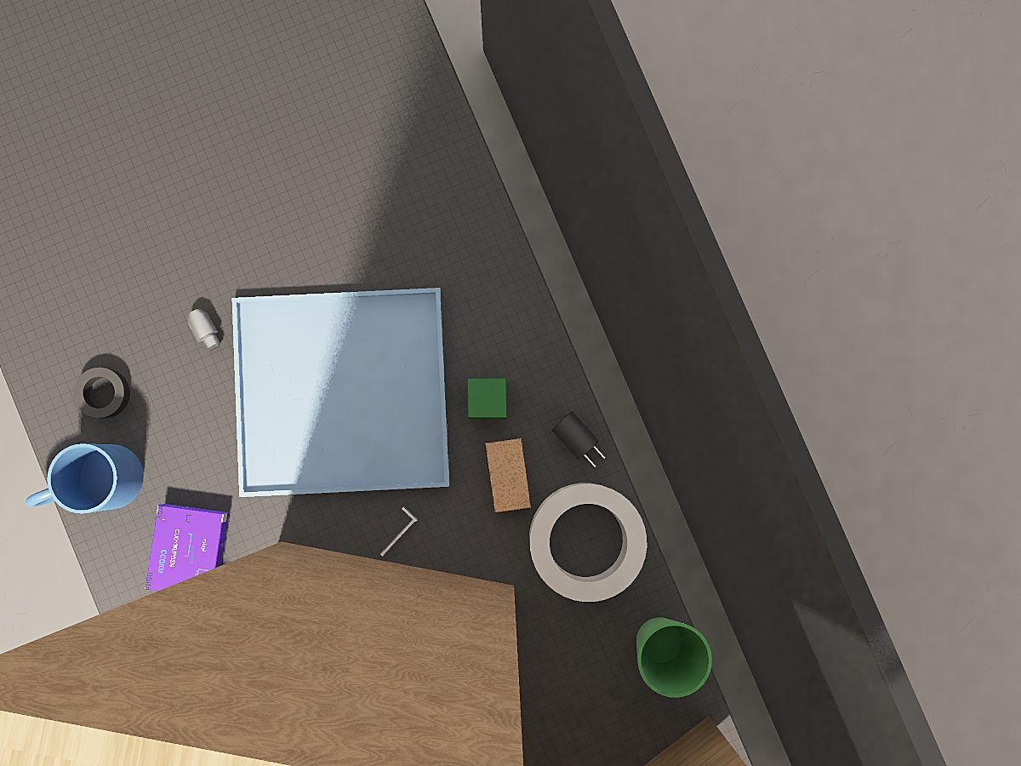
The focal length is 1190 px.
By my estimate, the mug at (91, 478) is 119.9 centimetres from the camera.
Pixel (409, 352) sits 120.8 centimetres from the camera.
The range from the camera to pixel (410, 513) is 119.8 centimetres.
By my estimate, the block at (487, 398) is 117.0 centimetres from the camera.
By my estimate, the box at (185, 544) is 117.4 centimetres from the camera.
Between pixel (829, 473) and pixel (413, 368), the one closer to the camera is pixel (413, 368).
From the viewpoint of this photo, pixel (682, 683) is 111.2 centimetres away.
In camera coordinates, pixel (334, 475) has a depth of 120.1 centimetres.
